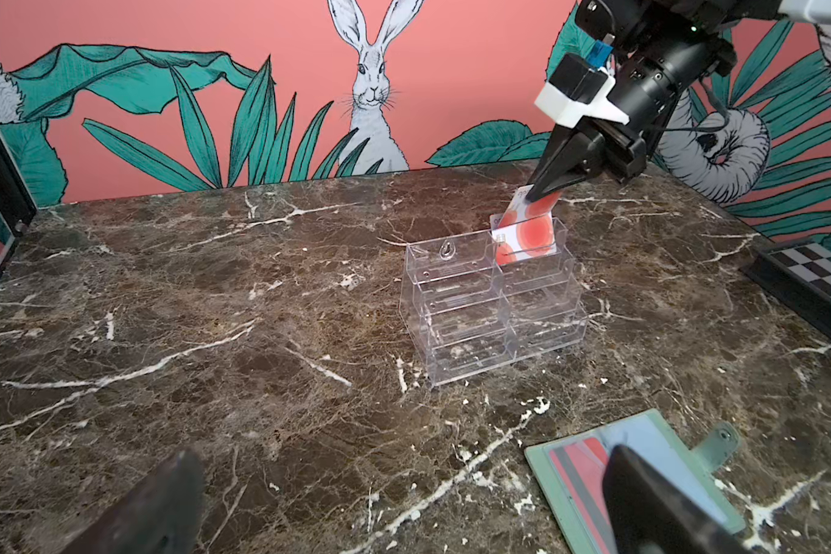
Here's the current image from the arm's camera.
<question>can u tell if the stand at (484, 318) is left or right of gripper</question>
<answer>right</answer>
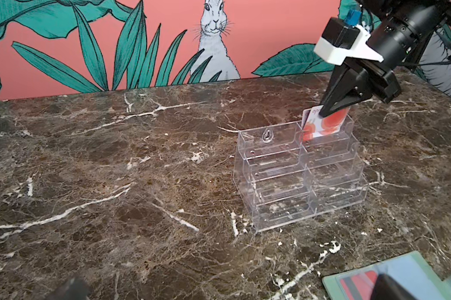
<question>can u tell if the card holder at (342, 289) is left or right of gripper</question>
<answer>right</answer>
